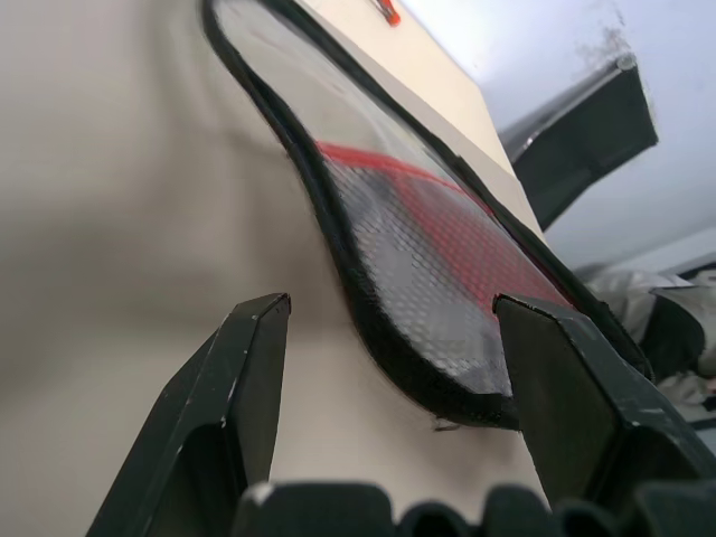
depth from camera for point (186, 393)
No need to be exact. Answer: Its depth is about 6cm.
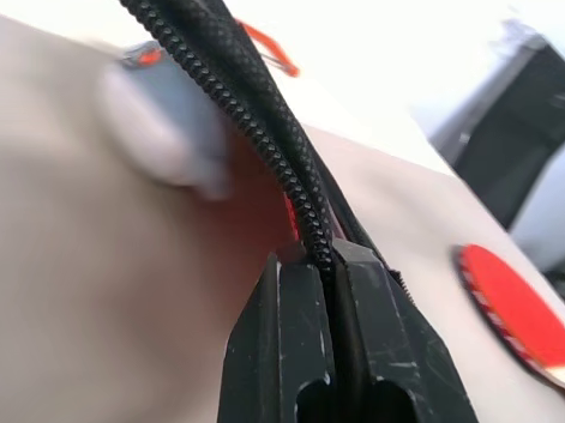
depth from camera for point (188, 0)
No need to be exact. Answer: Its depth is about 7cm.
